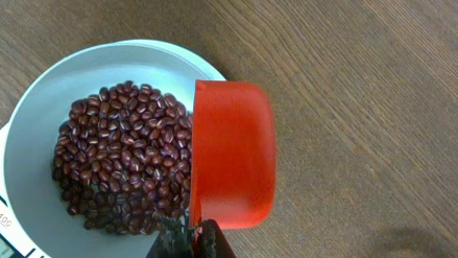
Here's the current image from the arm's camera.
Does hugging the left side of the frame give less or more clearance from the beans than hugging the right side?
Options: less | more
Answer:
less
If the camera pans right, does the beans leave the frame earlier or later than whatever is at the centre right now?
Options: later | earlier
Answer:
earlier
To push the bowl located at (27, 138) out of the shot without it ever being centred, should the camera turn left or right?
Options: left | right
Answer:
right
